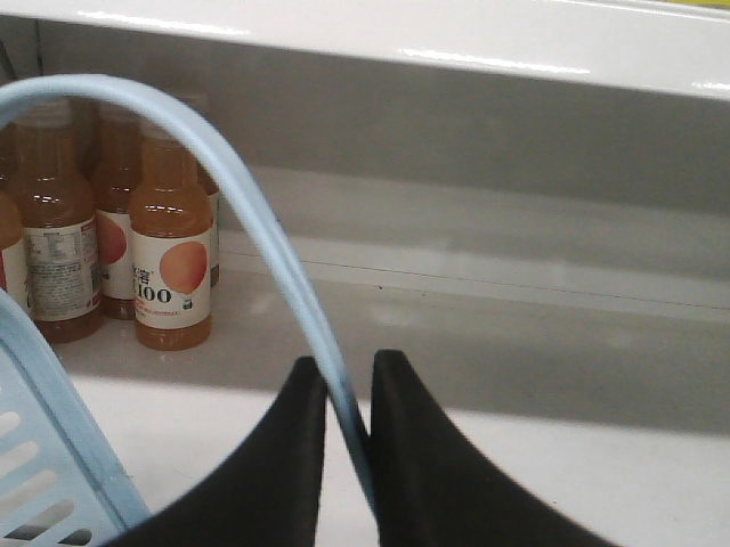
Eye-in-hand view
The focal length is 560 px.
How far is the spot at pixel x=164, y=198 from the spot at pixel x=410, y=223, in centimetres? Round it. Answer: approx. 27 centimetres
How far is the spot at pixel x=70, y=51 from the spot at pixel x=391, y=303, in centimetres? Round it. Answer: approx. 39 centimetres
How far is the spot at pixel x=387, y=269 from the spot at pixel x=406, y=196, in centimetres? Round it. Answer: approx. 8 centimetres
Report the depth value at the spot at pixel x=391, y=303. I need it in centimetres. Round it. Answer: approx. 59 centimetres
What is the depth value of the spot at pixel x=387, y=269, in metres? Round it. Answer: approx. 0.62 metres
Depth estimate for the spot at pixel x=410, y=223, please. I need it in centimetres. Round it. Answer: approx. 61 centimetres
